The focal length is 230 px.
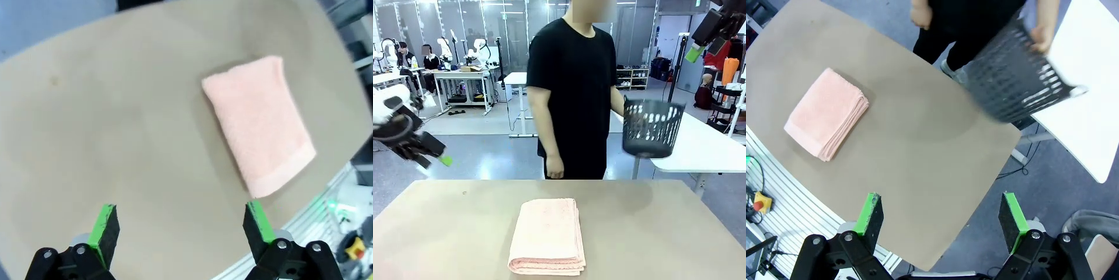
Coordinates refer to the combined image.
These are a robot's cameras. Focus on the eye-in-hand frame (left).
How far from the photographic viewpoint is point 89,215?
0.364 metres

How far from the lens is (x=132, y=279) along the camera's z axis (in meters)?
0.370

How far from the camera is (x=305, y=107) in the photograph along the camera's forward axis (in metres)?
0.556

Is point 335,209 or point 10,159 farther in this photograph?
point 335,209

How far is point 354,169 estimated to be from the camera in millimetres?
802

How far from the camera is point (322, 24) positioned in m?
0.658

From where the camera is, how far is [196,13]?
1.603 feet

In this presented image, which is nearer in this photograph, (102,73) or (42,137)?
(42,137)

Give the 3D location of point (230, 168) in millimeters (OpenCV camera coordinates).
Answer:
(90, 57, 462)

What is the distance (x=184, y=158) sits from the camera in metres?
0.434

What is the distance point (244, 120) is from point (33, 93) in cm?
40.3

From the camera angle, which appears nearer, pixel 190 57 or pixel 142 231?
pixel 142 231

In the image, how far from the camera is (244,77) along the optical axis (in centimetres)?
42.7

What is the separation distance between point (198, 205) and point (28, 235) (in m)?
0.334

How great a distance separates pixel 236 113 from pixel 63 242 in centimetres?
39.8

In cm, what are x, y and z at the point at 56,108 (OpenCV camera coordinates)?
(-23.7, -5.9, 36.9)

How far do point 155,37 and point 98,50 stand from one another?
4.87 inches

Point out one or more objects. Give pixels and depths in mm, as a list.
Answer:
- towel (258, 122): 425 mm
